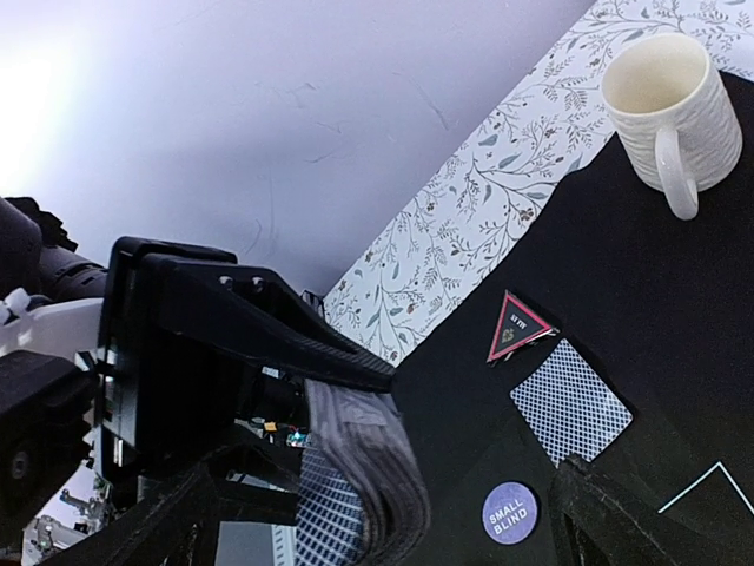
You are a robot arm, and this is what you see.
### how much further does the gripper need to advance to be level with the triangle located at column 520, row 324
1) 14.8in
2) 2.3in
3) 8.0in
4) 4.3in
3

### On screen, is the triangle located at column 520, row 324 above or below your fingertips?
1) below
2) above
2

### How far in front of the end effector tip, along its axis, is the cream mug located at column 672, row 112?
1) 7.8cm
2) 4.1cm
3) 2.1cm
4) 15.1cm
4

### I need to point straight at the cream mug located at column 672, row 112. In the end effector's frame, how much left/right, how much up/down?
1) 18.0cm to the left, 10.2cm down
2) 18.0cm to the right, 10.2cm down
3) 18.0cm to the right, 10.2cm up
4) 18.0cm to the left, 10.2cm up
3

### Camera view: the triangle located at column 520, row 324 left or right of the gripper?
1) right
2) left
1

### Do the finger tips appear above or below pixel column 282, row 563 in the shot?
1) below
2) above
2

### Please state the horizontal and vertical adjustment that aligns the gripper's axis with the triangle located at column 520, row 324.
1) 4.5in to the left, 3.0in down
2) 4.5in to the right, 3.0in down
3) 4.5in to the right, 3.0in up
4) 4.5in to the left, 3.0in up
2

